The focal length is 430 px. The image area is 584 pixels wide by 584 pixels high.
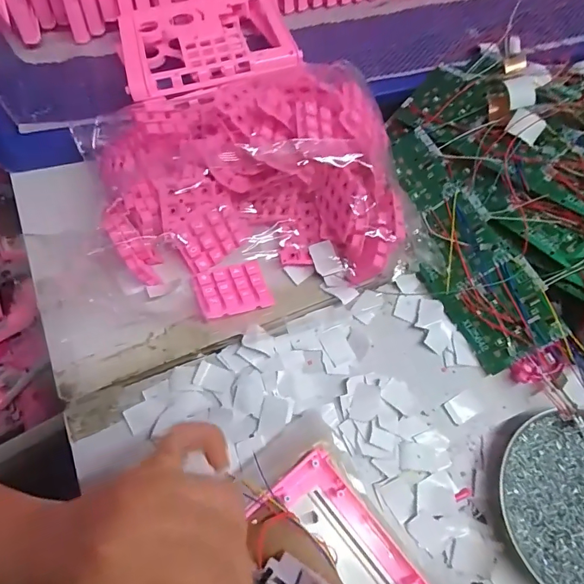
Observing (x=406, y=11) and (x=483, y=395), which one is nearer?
(x=483, y=395)

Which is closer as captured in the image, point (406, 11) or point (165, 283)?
point (165, 283)

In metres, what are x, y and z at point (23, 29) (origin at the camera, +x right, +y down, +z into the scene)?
(-0.280, -0.273, 0.450)

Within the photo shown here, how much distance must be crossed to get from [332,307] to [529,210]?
0.598ft

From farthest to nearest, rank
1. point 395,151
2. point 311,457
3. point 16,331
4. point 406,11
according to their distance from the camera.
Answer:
point 16,331 > point 406,11 > point 395,151 > point 311,457

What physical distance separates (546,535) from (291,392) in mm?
208

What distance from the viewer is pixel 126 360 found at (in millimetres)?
340

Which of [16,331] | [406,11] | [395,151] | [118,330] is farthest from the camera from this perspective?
[16,331]

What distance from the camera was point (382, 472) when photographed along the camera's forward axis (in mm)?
328

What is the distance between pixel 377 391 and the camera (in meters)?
0.346

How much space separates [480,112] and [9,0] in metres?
0.462

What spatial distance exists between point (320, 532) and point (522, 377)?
0.207 m

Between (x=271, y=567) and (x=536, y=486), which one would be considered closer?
(x=271, y=567)

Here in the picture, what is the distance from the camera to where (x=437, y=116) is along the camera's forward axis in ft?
1.298

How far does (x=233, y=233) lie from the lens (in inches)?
14.63

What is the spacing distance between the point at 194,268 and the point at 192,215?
4.4 cm

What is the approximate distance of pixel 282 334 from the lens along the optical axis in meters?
0.372

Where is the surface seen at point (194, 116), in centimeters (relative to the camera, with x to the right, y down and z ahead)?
(-8.7, -15.7, 38.7)

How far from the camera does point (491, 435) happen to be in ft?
1.139

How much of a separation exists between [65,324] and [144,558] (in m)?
0.229

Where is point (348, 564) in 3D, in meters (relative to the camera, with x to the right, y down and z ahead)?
(0.036, 0.176, 0.279)

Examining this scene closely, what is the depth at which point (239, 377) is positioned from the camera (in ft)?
1.151

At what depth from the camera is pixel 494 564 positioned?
1.009 ft
